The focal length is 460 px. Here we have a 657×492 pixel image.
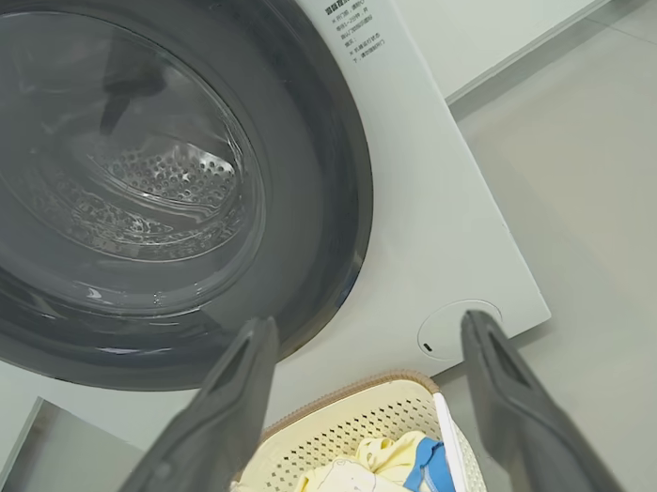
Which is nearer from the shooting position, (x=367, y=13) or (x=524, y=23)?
(x=367, y=13)

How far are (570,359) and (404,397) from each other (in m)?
0.209

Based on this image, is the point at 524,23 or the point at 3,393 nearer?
the point at 524,23

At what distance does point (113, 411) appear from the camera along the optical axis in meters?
0.606

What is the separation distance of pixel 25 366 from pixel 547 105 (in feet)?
3.134

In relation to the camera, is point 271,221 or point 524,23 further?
point 524,23

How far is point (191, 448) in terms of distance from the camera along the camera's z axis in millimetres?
74

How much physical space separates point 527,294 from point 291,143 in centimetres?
33.4

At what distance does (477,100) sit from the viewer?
1116 mm

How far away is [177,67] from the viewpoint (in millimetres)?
371

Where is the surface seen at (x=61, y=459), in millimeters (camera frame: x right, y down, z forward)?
(-611, 491, 1101)

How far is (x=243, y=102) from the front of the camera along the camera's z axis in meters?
0.375

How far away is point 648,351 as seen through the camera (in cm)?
49.0

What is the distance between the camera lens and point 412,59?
372 millimetres

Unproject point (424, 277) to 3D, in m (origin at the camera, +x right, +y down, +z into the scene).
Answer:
(0.104, 0.034, 0.507)

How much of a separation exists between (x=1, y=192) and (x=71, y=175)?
0.209 feet

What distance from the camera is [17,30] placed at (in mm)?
359

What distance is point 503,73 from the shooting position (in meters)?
1.124

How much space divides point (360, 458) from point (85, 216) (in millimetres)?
393

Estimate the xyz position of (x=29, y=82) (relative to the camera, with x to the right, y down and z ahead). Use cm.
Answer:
(-23.5, -12.9, 39.4)

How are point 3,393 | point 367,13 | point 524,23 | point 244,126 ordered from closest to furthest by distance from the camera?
point 367,13 → point 244,126 → point 524,23 → point 3,393

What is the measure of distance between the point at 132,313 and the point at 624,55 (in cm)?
97.1

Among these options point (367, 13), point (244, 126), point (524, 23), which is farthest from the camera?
point (524, 23)
